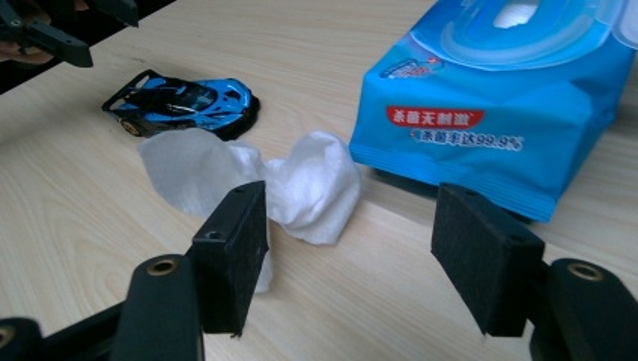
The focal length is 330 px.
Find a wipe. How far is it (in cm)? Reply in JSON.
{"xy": [197, 166], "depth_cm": 15.4}
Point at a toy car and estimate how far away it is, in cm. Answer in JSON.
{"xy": [160, 103], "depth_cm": 29.9}
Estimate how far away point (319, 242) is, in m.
0.185
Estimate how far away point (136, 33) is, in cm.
54.9
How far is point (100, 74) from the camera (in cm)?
46.1
